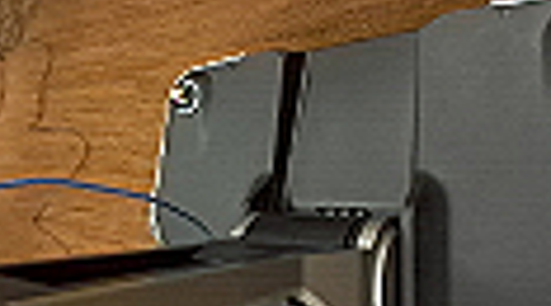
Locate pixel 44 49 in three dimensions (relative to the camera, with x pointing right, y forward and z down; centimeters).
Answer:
(-64.2, 124.3, -29.0)

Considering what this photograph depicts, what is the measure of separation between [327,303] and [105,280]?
0.589ft

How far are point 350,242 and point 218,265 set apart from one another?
169 millimetres

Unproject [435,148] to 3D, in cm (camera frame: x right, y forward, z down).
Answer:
(17.1, 44.3, -0.5)

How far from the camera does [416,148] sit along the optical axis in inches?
18.17

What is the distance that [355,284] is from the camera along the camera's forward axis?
356 mm

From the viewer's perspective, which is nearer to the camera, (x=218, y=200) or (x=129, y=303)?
(x=129, y=303)

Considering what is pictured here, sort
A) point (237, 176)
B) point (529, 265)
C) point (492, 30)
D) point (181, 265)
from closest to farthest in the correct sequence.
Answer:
point (181, 265) → point (529, 265) → point (492, 30) → point (237, 176)

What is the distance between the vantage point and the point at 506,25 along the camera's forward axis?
17.06 inches

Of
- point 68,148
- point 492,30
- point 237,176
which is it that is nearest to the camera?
point 492,30

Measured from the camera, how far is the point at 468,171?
422 mm

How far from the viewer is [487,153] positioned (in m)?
0.417

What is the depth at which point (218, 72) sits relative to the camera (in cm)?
67.0

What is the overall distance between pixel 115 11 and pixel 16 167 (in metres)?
0.588

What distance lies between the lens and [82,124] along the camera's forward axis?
44.04 inches

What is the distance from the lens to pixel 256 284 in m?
0.274

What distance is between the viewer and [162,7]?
40.97 inches

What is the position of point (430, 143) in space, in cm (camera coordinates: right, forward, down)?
(16.7, 44.8, -1.0)

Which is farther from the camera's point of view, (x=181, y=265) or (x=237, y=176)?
(x=237, y=176)

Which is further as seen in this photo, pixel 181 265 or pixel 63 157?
pixel 63 157

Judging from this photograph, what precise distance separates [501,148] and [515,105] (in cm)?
4.6

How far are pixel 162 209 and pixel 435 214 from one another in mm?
422
